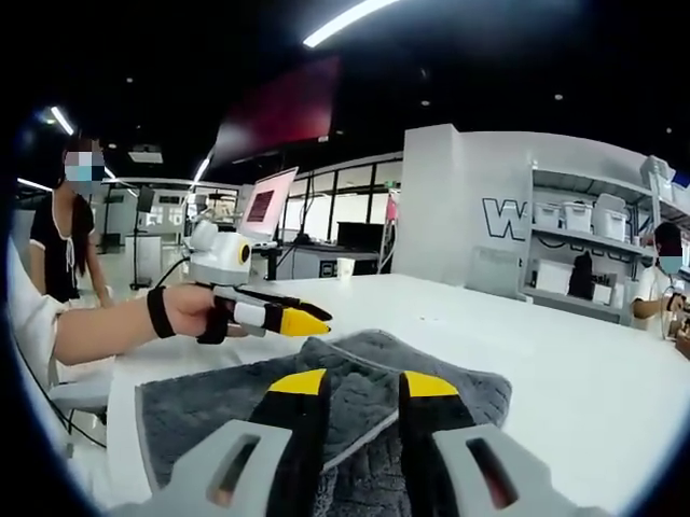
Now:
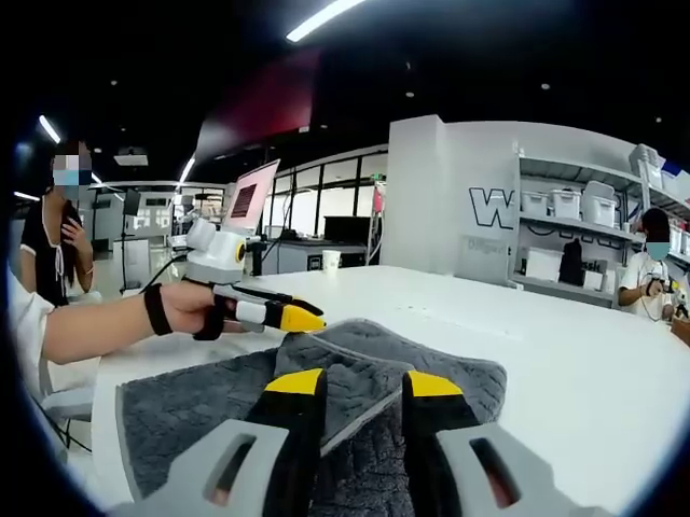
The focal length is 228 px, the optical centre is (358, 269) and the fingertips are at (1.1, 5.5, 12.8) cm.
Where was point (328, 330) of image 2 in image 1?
[344, 338]
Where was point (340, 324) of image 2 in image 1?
[356, 334]
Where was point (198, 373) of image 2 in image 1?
[219, 376]
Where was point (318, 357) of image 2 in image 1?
[335, 365]
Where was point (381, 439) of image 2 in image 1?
[394, 444]
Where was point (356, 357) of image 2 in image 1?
[371, 366]
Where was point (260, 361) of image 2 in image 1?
[279, 366]
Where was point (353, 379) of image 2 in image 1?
[369, 388]
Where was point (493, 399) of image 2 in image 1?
[497, 410]
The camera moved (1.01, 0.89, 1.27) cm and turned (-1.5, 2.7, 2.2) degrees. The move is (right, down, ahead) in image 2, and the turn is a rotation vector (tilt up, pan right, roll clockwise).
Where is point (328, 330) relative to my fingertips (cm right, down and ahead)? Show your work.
In image 1: (344, 338)
Lens distortion: small
With the camera's turn undone = (344, 338) rotated by (1.5, -2.7, -2.2) degrees = (336, 332)
Disparity in x = 336 - 328 = 8 px, too small to triangulate
Depth ~ 30.9 cm
Right of the camera ~ -4.2 cm
Down from the camera ~ 8.5 cm
From the fingertips = (right, down, depth) - fingertips = (-4.2, 8.5, 30.9) - (1.1, 5.5, 12.8) = (-5.3, 3.0, 18.1) cm
Would closing now pinch that exact spot? no
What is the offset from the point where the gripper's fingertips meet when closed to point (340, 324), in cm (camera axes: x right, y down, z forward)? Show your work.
In image 1: (356, 334)
Lens distortion: small
With the camera's turn undone = (356, 334) rotated by (1.5, -2.7, -2.2) degrees = (348, 328)
Disparity in x = 348 - 340 = 8 px, too small to triangulate
Depth ~ 32.2 cm
Right of the camera ~ -2.6 cm
Down from the camera ~ 8.0 cm
From the fingertips = (right, down, depth) - fingertips = (-2.6, 8.0, 32.2) - (1.1, 5.5, 12.8) = (-3.7, 2.5, 19.4) cm
Would closing now pinch that exact spot? no
